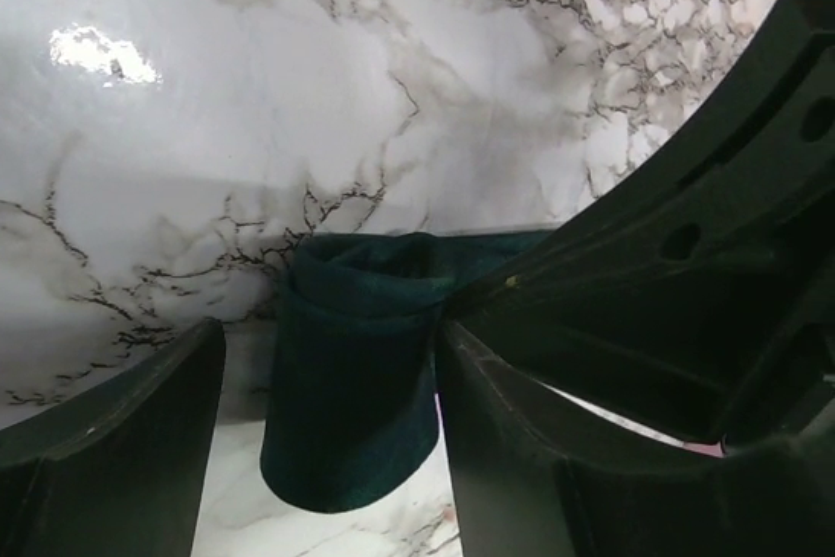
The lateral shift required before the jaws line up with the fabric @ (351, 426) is 7 millimeters right.
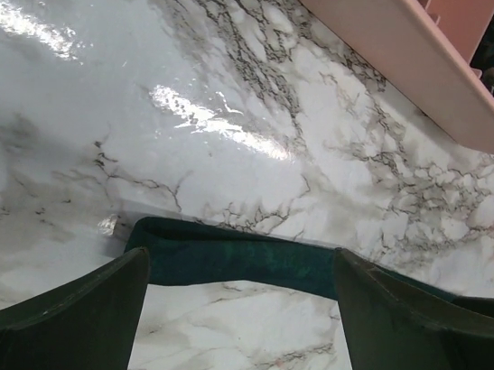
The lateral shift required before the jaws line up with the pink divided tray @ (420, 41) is 96 millimeters right.
